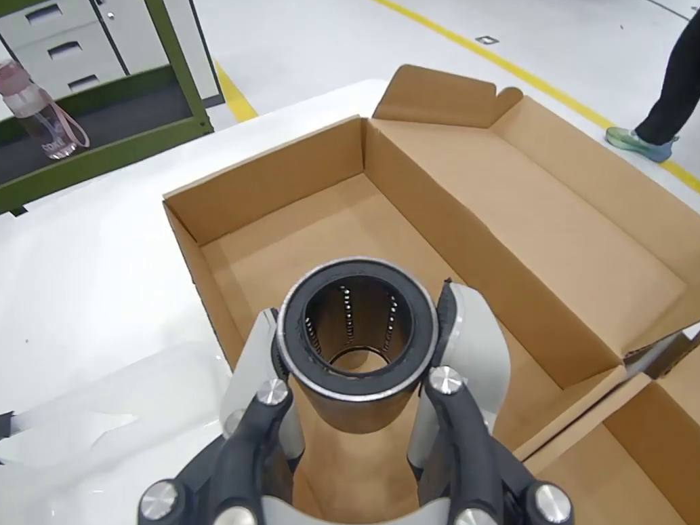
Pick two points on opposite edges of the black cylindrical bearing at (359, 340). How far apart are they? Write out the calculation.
Real size ≈ 5.1 cm
Opposite edges: (299, 382), (427, 293)
Apparent size = √((427 - 299)² + (382 - 293)²) = 156 px
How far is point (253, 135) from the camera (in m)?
0.424
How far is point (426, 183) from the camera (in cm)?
28.6
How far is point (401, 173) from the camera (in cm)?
31.2
